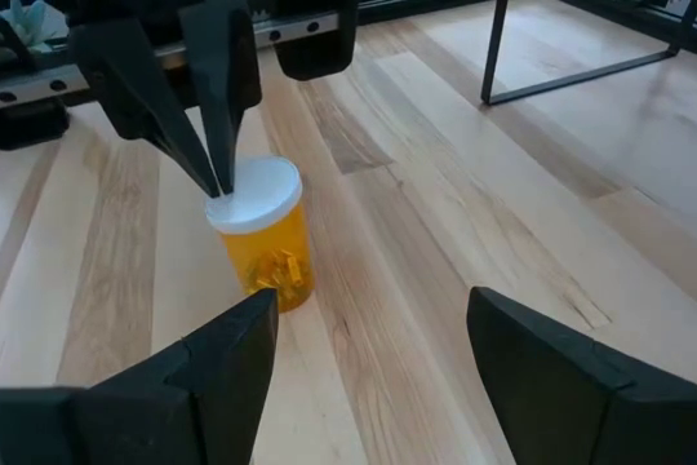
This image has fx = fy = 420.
If the black frame rail at (x=633, y=63) were slid straight toward the white cap at (x=243, y=212), would it move right or left across the image?
left
Cropping in from just one edge, from which edge, bottom or top, would the black frame rail at (x=633, y=63) survive longer than the white cap at (x=243, y=212)?
bottom
Ranked by vertical place in the image, with rank 1 nearest the top edge, which of the white cap at (x=243, y=212) or the black frame rail at (x=633, y=63) has the higher-numbered rank?
the white cap
Which direction, right or left, must x grow across the image so that the black frame rail at (x=633, y=63) gets a larger x than the white cap at (x=243, y=212)?
right
